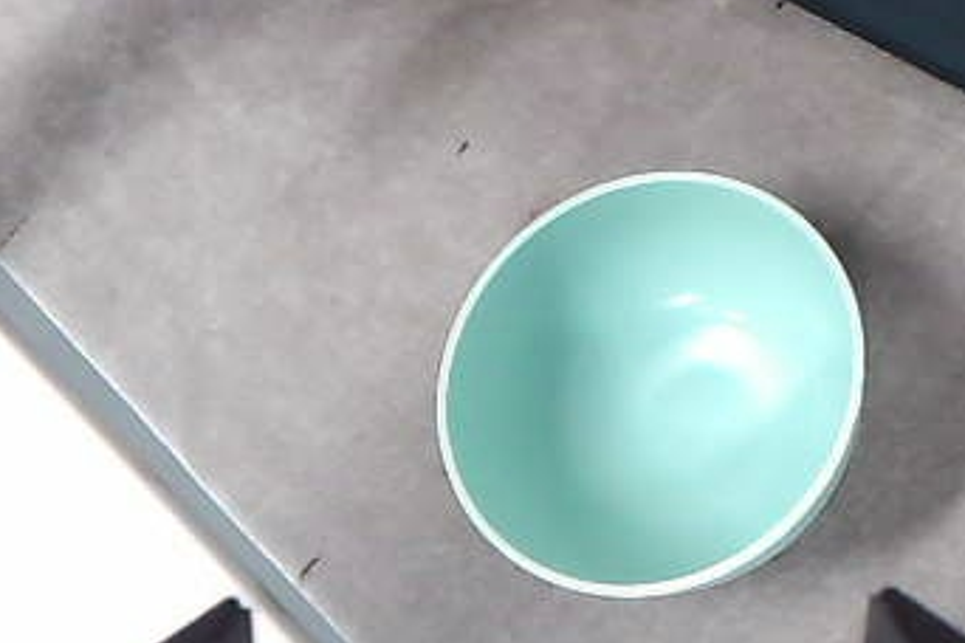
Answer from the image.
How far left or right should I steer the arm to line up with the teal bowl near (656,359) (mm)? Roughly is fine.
right by 31 millimeters
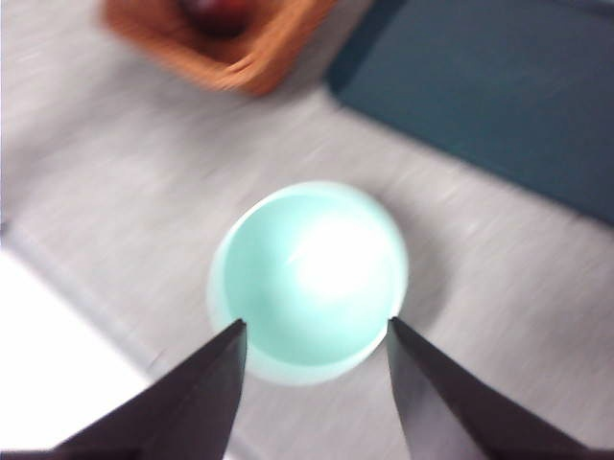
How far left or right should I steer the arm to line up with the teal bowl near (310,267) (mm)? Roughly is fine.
left by 4 millimeters
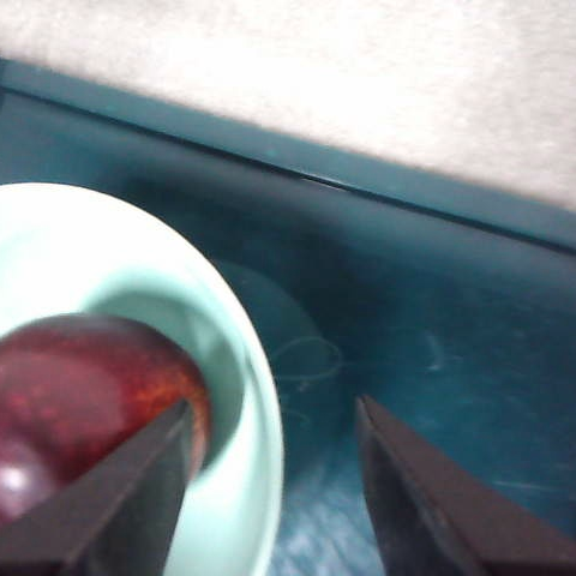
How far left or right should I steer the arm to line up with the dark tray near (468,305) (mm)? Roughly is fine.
right by 56 millimeters
